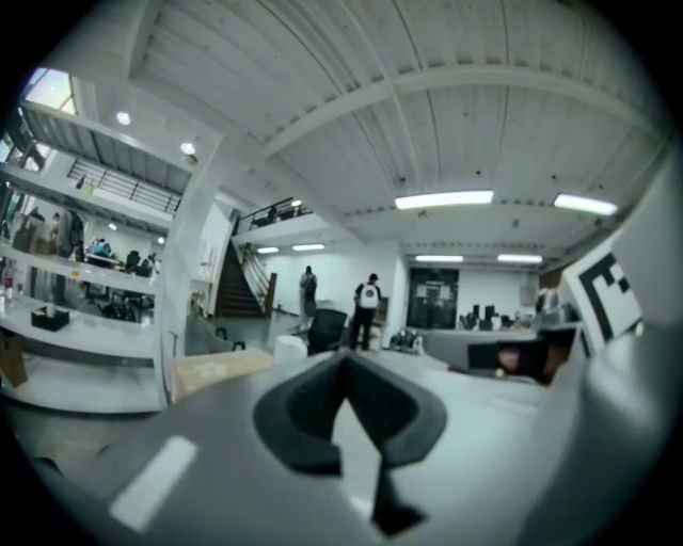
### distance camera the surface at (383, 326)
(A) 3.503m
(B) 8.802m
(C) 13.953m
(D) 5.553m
A

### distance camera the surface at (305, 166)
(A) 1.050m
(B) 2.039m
B

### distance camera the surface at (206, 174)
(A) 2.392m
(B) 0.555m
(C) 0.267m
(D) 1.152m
D

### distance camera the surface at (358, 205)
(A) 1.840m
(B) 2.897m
B

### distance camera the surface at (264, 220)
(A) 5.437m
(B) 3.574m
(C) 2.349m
A

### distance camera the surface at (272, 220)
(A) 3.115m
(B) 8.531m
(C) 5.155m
C

